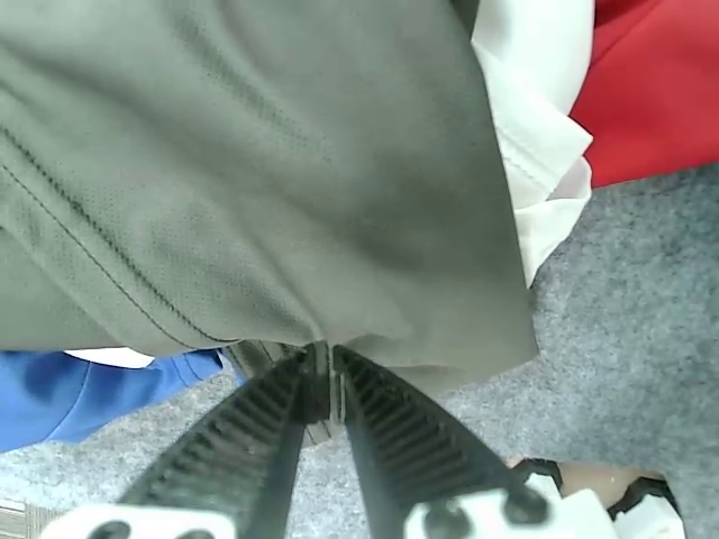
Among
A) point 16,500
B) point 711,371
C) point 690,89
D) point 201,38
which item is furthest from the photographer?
point 16,500

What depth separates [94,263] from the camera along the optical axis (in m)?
0.15

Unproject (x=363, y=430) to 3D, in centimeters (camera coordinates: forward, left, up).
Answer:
(10.2, -0.1, -3.2)

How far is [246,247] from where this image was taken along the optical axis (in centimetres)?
15.8

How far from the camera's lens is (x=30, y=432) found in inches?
7.23

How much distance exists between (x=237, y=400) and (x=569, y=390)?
0.547 feet

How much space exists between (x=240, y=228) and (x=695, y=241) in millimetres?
176

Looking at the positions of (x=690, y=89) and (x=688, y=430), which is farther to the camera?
(x=688, y=430)

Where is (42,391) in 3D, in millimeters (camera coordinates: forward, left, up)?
(176, 109, -42)

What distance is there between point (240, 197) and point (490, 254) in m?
0.07

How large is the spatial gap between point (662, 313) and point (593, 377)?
39 mm

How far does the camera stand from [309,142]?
125mm

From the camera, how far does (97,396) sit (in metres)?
0.19

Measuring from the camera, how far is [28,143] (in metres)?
0.14

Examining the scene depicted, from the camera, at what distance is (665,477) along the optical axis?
0.770ft

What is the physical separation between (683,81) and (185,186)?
0.16 metres

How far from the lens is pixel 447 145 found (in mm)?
119

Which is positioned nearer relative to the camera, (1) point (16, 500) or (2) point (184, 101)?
(2) point (184, 101)

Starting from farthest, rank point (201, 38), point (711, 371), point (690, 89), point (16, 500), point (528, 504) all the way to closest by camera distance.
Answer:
1. point (16, 500)
2. point (711, 371)
3. point (690, 89)
4. point (201, 38)
5. point (528, 504)

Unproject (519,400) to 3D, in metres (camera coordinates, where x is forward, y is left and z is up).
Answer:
(0.224, -0.071, -0.057)

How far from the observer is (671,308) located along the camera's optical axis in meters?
0.21

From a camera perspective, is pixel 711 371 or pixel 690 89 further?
pixel 711 371

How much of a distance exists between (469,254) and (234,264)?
0.07 m
